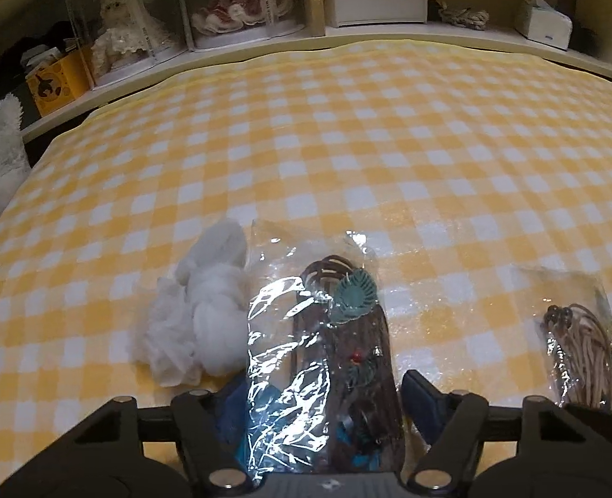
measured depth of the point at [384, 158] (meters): 0.257
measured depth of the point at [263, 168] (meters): 0.257
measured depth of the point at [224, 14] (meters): 0.441
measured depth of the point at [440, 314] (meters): 0.173
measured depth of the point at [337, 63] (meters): 0.394
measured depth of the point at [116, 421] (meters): 0.076
